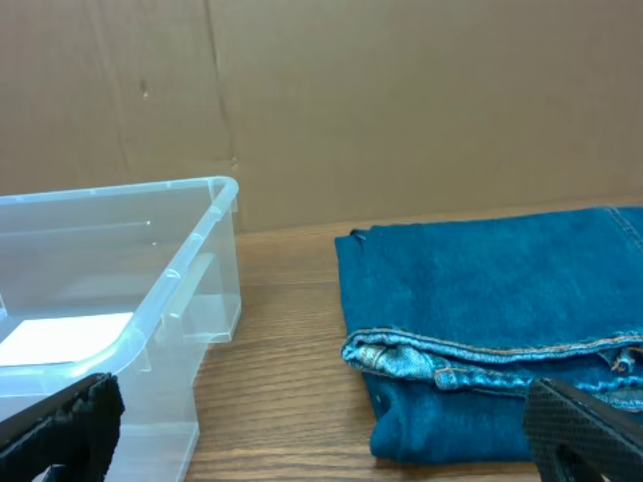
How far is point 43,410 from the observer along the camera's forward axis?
7.3 centimetres

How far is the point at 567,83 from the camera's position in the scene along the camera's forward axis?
1.911 ft

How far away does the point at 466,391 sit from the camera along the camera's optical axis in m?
0.27

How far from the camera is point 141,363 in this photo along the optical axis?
0.708 ft

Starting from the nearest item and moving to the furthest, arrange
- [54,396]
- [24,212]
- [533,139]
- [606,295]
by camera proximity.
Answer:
1. [54,396]
2. [606,295]
3. [24,212]
4. [533,139]

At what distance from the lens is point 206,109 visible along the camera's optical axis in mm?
573

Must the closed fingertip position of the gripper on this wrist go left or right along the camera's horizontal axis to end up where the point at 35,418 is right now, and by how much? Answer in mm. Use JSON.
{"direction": "left", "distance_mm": 46}

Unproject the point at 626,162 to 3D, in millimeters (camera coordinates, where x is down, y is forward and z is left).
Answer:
(-114, 627, -445)

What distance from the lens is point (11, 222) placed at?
45.1 cm

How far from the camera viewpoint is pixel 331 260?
0.54 meters

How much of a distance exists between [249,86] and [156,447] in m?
0.45

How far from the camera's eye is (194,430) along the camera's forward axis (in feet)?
1.03

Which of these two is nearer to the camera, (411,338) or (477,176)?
(411,338)

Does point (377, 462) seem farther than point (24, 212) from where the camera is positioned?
No

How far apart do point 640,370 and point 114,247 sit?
1.523 ft

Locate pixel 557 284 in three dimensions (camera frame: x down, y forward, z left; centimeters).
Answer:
(3.5, 34.8, -19.0)

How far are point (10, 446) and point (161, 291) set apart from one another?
0.622 ft

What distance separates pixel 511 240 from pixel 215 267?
0.28 meters

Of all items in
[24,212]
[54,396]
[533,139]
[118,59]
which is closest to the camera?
[54,396]

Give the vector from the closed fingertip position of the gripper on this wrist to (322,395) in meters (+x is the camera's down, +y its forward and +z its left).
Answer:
(0.088, 0.248, -0.001)

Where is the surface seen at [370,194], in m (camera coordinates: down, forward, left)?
(-0.067, 0.633, -0.071)

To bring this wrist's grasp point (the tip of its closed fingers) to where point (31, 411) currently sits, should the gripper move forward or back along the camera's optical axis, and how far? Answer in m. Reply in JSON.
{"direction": "back", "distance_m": 0.023}

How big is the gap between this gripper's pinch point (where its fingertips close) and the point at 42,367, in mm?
159

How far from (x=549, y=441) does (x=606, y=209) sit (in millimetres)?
425

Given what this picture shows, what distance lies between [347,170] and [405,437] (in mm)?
415

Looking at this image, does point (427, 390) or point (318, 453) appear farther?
point (318, 453)

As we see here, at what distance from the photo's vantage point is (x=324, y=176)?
0.62 m
